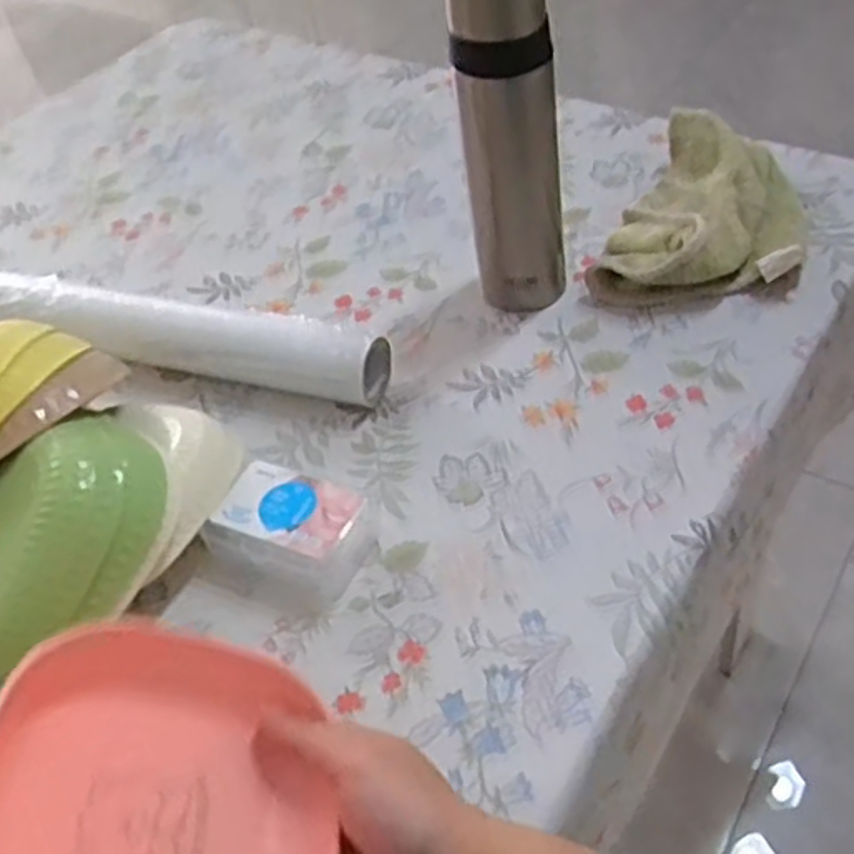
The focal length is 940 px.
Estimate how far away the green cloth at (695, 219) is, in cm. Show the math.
Endpoints: (600, 255), (806, 254)
Actual size ≈ 15.7 cm
Apparent size = √((806 - 600)² + (255 - 254)²) = 206 px
Depth = focal length × actual size / apparent size = 940 × 15.7 / 206 = 71.6 cm
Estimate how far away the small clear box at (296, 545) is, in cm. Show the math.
Endpoints: (227, 494), (354, 575)
Actual size ≈ 8.7 cm
Apparent size = √((354 - 227)² + (575 - 494)²) = 151 px
Depth = focal length × actual size / apparent size = 940 × 8.7 / 151 = 54.2 cm
